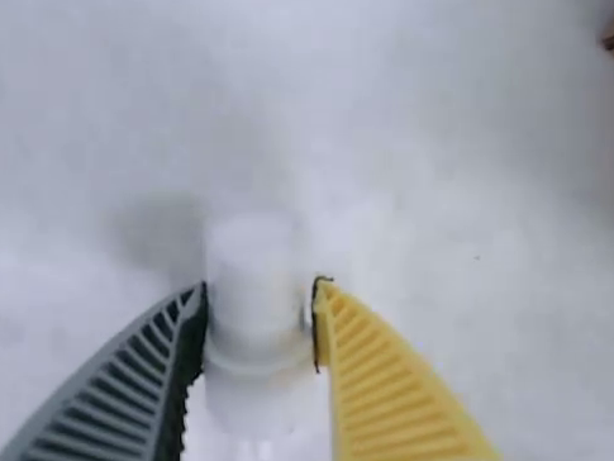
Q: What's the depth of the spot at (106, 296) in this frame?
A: Somewhere near 15.5cm.
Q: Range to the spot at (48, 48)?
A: The camera is 13.5cm from the spot at (48, 48).
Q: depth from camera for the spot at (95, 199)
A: It's 14.7cm away.
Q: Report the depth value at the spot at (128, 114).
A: Looks like 14.1cm.
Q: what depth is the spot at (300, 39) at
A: Estimated at 13.9cm.
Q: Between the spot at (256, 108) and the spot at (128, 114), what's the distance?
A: Roughly 3.2cm.
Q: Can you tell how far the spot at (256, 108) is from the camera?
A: I'd estimate 14.3cm.
